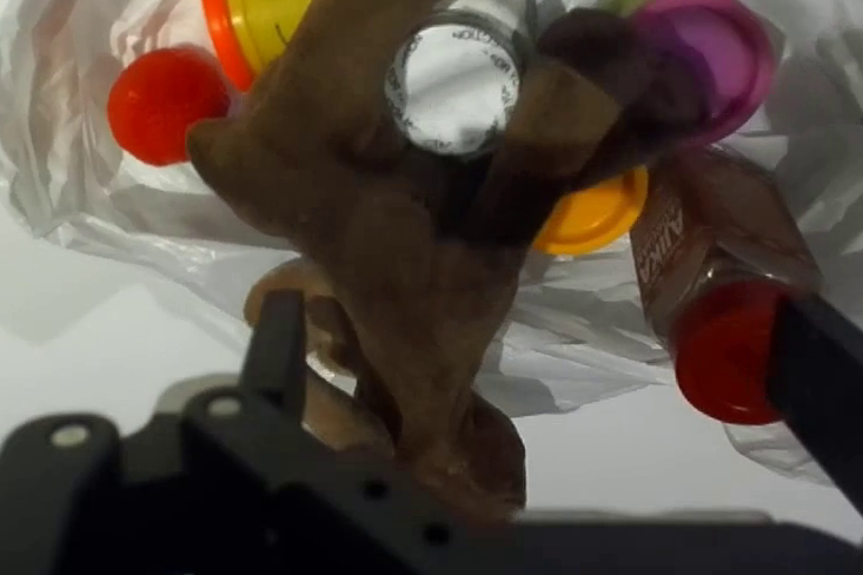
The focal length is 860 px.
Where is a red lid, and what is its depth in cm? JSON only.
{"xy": [721, 329], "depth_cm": 24.3}
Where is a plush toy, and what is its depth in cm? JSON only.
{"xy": [412, 223], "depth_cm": 22.9}
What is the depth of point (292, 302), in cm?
14.8
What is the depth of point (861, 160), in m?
0.287
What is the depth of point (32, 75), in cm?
30.8
